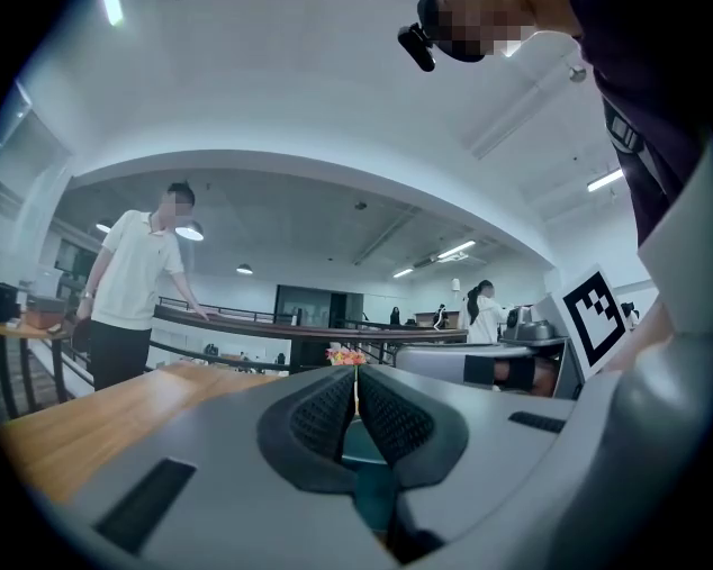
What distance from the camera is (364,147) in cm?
132.2

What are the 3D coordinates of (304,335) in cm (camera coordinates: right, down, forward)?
(-29.3, 28.6, 91.2)

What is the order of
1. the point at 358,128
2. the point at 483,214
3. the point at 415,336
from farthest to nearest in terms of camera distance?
the point at 483,214
the point at 358,128
the point at 415,336

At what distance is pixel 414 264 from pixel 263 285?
5.557m

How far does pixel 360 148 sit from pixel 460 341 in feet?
6.509

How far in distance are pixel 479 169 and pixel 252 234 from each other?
18.748 feet

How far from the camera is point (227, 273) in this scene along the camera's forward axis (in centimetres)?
534.8

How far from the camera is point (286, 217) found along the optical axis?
391.8 cm

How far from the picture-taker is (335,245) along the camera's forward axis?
5.446m

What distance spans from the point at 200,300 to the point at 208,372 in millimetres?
6747

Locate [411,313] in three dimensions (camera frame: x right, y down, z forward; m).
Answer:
(2.333, 1.210, 7.029)

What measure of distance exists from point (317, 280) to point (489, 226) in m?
5.476

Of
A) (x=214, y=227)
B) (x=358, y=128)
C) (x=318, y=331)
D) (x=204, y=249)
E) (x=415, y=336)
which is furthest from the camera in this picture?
(x=204, y=249)

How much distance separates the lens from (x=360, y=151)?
1.293 metres

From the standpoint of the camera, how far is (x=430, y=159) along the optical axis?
5.268ft

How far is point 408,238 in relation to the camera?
4822mm

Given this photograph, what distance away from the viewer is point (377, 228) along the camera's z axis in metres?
4.499

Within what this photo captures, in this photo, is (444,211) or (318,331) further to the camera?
(444,211)

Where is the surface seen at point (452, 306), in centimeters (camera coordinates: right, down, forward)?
(351.3, 79.3, 570.7)

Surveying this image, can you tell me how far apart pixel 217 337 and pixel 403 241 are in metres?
7.736

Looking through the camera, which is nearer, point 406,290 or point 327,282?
point 327,282

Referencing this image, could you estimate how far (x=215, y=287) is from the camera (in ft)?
16.977

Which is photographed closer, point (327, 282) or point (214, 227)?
point (214, 227)
